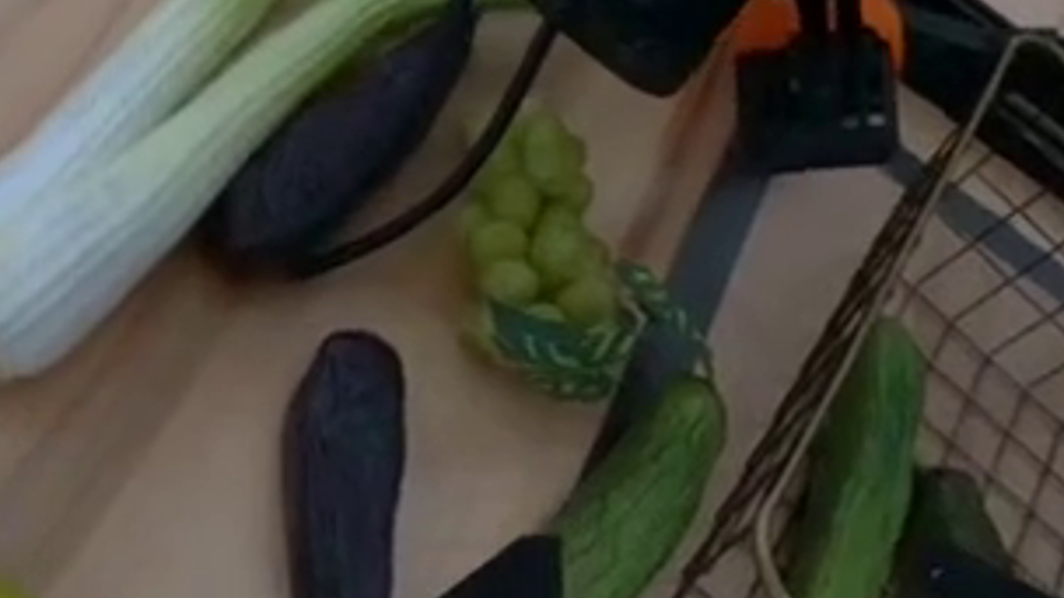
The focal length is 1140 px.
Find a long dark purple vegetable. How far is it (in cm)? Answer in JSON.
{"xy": [337, 445], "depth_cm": 34.9}
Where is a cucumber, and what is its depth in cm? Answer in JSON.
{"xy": [624, 519], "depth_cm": 38.4}
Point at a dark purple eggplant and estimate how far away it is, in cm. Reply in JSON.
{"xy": [323, 166], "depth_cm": 38.5}
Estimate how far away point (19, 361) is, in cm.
31.4
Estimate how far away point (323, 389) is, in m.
0.355
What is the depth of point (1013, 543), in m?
0.511
